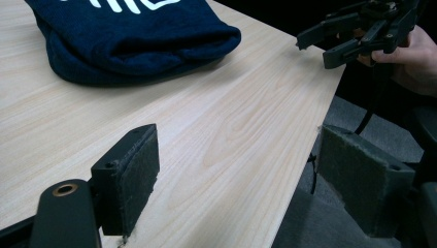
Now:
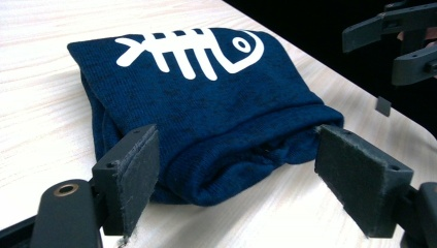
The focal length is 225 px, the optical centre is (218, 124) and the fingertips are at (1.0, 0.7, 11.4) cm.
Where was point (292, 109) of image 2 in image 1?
[196, 26]
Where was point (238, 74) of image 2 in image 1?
[158, 10]
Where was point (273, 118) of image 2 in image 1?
[179, 29]
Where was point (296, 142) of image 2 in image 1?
[200, 47]
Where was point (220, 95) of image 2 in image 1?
[141, 22]
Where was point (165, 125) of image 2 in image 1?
[93, 30]
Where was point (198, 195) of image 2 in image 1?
[111, 57]
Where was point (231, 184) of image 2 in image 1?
[143, 64]
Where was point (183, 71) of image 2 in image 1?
[112, 7]
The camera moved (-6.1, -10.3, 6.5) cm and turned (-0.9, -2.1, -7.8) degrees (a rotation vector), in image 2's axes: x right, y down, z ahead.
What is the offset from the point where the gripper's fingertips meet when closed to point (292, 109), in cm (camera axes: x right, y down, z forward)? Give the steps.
In image 1: (196, 26)
Lens distortion: small
Without the rotation = (196, 26) rotated by (0.9, 2.1, 7.8) degrees = (218, 20)
Parallax in y = 20 - 109 = -89 px
Pixels from centre = 20 - 124 = -104 px
Depth = (focal length * move down - pixels from centre * move ahead) / parallax = (225 * (-10.3) - (-104) * 6.5) / (-89) = (-2317.5 - (-676)) / (-89) = -1641.5 / (-89) = 18.4 cm
Right of the camera = (x - centre x) * depth / focal length = (292 - 218) * 18.4 / 225 = 6.1 cm
Down from the camera = (y - centre y) * depth / focal length = (109 - 124) * 18.4 / 225 = -1.2 cm
Offset = (right, down, depth) - fingertips = (6.1, -1.2, 18.4) - (1.0, 0.7, 11.4) = (5.1, -1.9, 7.0) cm
Between the fingers? no
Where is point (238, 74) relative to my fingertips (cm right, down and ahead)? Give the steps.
In image 1: (158, 10)
Lens distortion: small
Without the rotation = (158, 10) rotated by (0.9, 2.1, 7.8) degrees = (182, 0)
Parallax in y = 0 - 74 = -74 px
Pixels from centre = 0 - 124 = -124 px
Depth = (focal length * move down - pixels from centre * move ahead) / parallax = (225 * (-10.3) - (-124) * 6.5) / (-74) = (-2317.5 - (-806)) / (-74) = -1511.5 / (-74) = 20.4 cm
Right of the camera = (x - centre x) * depth / focal length = (238 - 218) * 20.4 / 225 = 1.8 cm
Down from the camera = (y - centre y) * depth / focal length = (74 - 124) * 20.4 / 225 = -4.5 cm
Offset = (right, down, depth) - fingertips = (1.8, -4.5, 20.4) - (1.0, 0.7, 11.4) = (0.8, -5.2, 9.0) cm
Between the fingers? no
